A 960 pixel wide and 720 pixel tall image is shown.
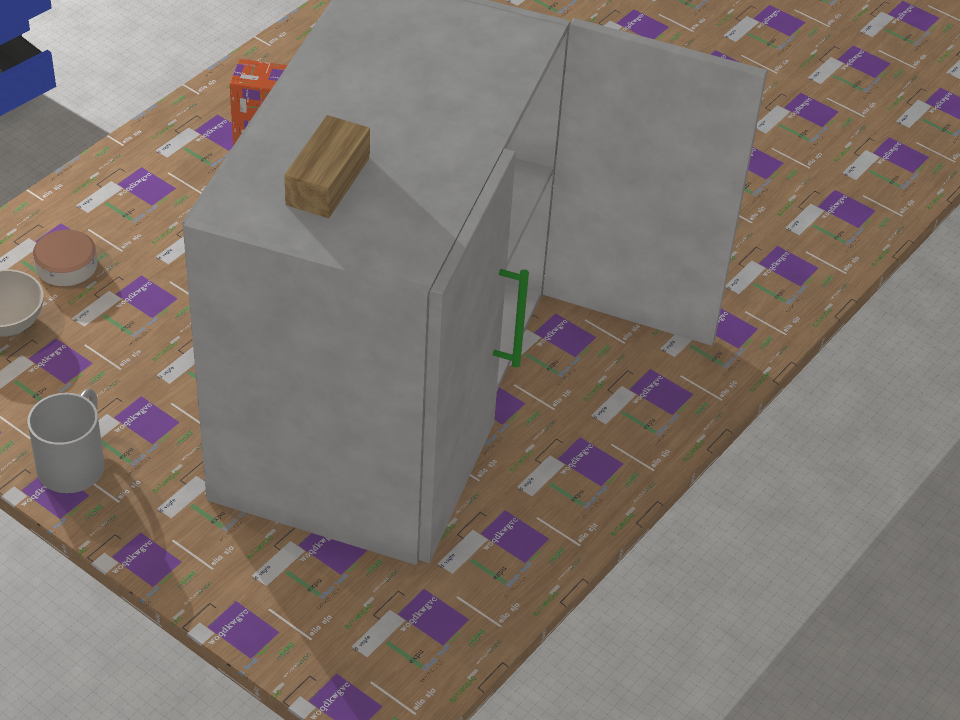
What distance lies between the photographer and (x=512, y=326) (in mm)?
2659

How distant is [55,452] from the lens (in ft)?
7.81

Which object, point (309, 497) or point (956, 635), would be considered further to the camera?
point (956, 635)

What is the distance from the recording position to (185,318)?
2.65 metres

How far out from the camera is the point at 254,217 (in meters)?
2.11

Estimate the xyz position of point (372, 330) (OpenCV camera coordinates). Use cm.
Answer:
(-11.6, -3.2, 211.5)

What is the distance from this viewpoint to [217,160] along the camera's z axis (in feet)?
9.44

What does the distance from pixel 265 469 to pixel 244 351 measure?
20.1 centimetres

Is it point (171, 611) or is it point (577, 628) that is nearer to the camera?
point (171, 611)

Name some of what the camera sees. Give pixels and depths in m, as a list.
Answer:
- block (327, 166): 2.109 m
- can (65, 258): 2.673 m

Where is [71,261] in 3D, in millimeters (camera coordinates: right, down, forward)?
(-558, -135, 2669)

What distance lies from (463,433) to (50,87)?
1.72 m

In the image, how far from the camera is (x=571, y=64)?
95.16 inches

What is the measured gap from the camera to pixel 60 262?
266.7 cm

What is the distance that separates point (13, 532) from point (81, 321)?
664 mm

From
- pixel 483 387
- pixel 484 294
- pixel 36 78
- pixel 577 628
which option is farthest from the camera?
pixel 36 78

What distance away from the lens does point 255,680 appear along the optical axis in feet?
7.43

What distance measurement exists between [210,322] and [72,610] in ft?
3.40
